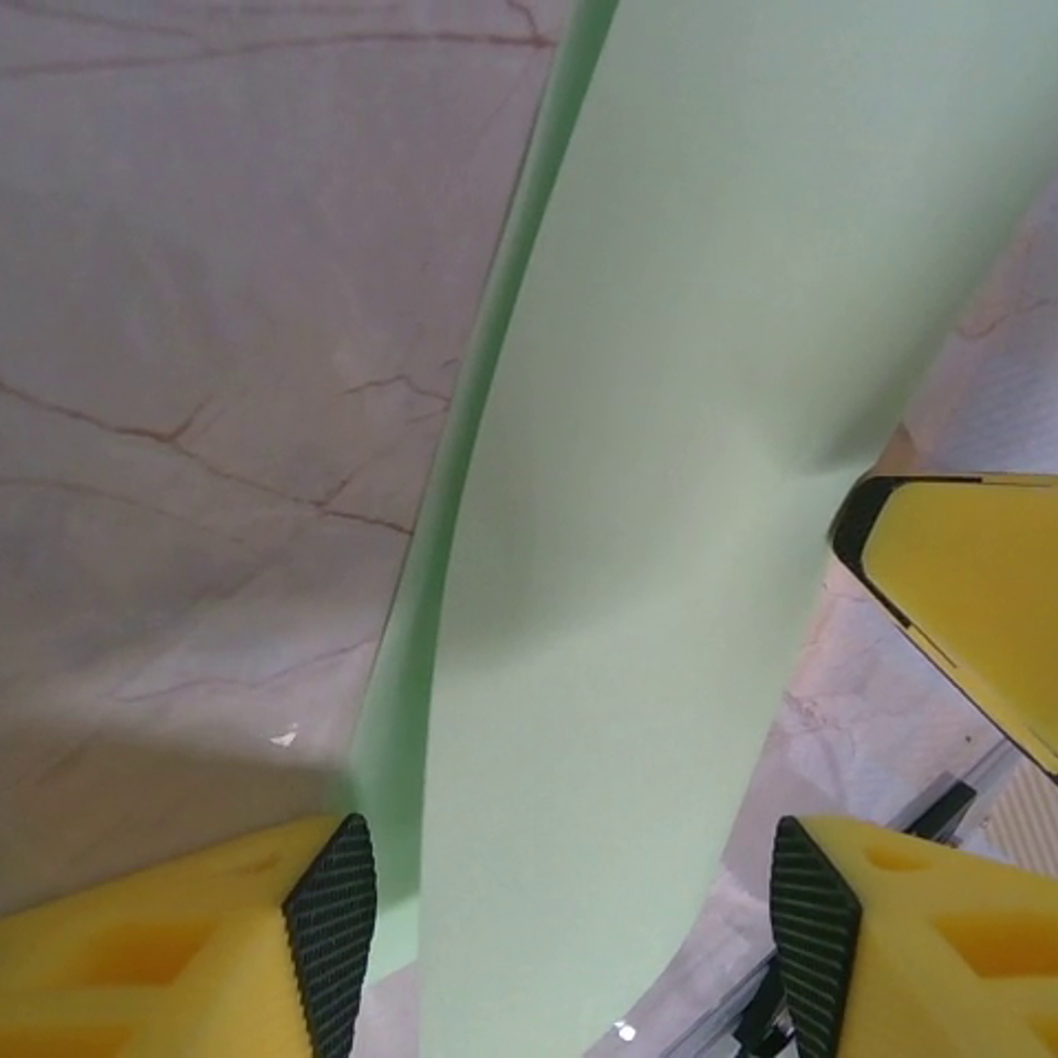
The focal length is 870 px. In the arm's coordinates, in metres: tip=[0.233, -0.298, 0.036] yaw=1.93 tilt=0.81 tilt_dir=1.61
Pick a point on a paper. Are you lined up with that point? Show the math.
Paper: pixel (792, 181)
Going straight down, the gripper lands at: (453, 753)
Gap right in the picture ≈ 0.052 m
Gap up in the picture ≈ 0.055 m
Picture right, in the arm's axes = (cos(yaw), sin(yaw)) = (cos(1.93), sin(1.93)) = (-0.352, 0.936)
Picture up, in the arm's axes = (-sin(yaw), cos(yaw)) = (-0.936, -0.352)
Move = gap right × picture right + gap up × picture up = 0.052 × (-0.352, 0.936) + 0.055 × (-0.936, -0.352) = (-0.070, 0.029) m
New position = tip + move = (0.233, -0.298) + (-0.070, 0.029) = (0.163, -0.269) m
Distance to move = √((-0.070)² + 0.029²) = 0.076 m
Lined up (within 0.02 m)? 0.076 ≥ 0.02, so no
